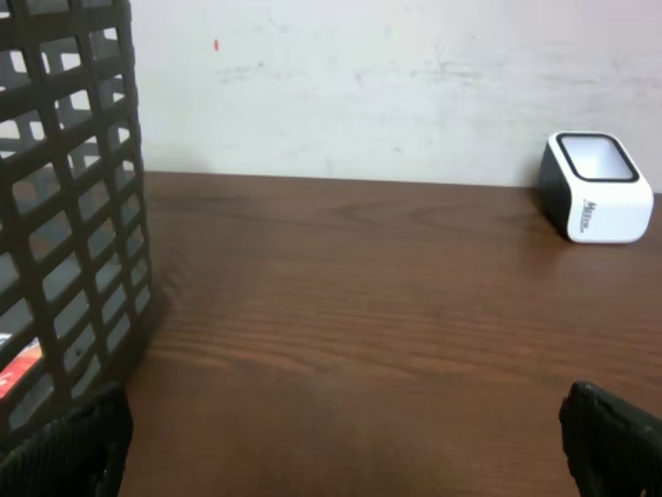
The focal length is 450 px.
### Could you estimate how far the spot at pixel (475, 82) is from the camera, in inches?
Somewhere near 21.1 inches.

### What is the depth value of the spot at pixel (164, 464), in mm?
Estimated at 262 millimetres.

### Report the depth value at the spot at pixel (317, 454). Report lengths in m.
About 0.267 metres from the camera.

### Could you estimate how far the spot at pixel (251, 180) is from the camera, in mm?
613 millimetres, roughly.

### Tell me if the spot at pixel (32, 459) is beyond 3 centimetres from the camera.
yep

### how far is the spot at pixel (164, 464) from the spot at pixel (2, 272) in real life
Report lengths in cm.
I get 14.7 centimetres.

